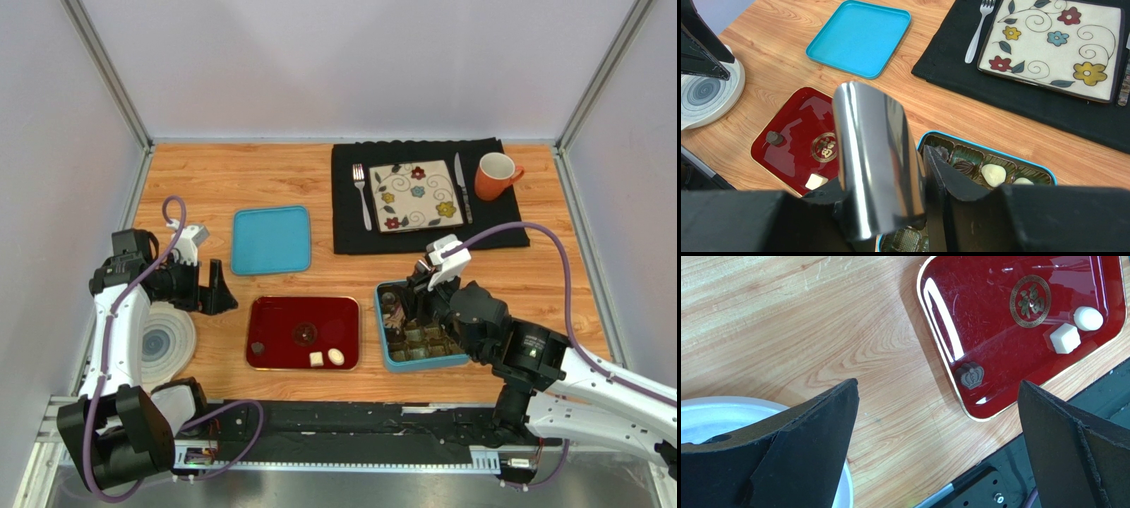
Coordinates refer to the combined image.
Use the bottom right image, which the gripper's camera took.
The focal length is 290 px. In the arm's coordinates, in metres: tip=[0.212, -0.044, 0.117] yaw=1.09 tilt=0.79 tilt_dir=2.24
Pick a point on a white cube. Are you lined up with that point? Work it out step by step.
White cube: at (1063, 337)
Going straight down, the gripper lands at: (889, 354)
Gap right in the image ≈ 0.187 m
Gap up in the image ≈ 0.009 m
Image right, in the arm's axes = (cos(yaw), sin(yaw)) = (cos(1.09), sin(1.09)) = (0.462, 0.887)
Image up, in the arm's axes = (-sin(yaw), cos(yaw)) = (-0.887, 0.462)
Move = gap right * image right + gap up * image up = 0.187 * (0.462, 0.887) + 0.009 * (-0.887, 0.462) = (0.078, 0.170) m
Goal = tip + move = (0.212, -0.044) + (0.078, 0.170) = (0.290, 0.126) m
Length of the move = sqrt(0.078^2 + 0.170^2) = 0.187 m
Lined up (within 0.02 m)? 0.187 >= 0.02, so no
